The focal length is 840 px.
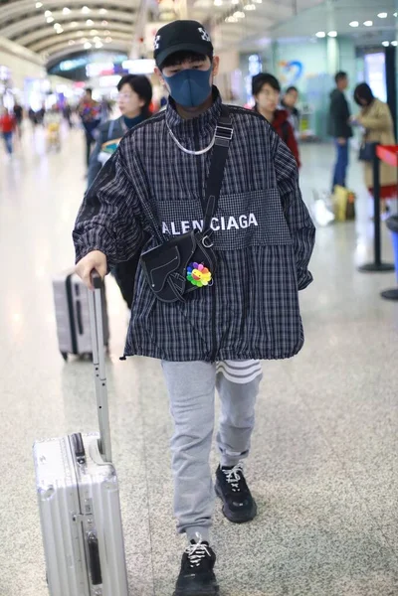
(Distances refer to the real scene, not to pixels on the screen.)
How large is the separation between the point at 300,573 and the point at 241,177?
1.19 meters

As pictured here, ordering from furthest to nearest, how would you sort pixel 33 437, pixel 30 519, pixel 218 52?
pixel 218 52 > pixel 33 437 > pixel 30 519

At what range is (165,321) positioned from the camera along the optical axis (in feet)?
7.93

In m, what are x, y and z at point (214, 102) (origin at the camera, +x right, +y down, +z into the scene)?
(0.04, -0.55, 2.38)

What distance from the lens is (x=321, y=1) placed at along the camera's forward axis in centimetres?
1125

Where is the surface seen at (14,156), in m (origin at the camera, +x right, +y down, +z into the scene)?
(-5.85, -4.50, 26.69)

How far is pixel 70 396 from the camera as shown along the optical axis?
4324mm

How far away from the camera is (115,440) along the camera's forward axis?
3688mm

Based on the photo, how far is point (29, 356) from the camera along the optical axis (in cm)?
513

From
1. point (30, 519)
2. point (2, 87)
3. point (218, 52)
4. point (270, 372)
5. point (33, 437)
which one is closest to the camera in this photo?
point (30, 519)

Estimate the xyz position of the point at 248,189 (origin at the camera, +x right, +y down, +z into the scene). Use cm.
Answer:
(14, -31, 239)

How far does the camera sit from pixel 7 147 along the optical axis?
26266 millimetres

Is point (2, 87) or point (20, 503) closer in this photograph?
point (20, 503)

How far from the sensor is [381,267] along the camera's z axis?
22.1 ft

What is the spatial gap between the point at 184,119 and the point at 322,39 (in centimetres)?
1135

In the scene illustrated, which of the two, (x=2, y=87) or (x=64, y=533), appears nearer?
(x=64, y=533)

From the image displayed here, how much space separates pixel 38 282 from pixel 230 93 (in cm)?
1587

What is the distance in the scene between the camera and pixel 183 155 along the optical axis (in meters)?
2.36

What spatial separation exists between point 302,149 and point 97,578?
49.2 ft

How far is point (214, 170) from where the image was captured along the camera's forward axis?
7.68ft

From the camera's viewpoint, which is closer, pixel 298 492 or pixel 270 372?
pixel 298 492

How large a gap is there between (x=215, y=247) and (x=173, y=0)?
15.2m

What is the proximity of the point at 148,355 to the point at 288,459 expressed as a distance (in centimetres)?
116
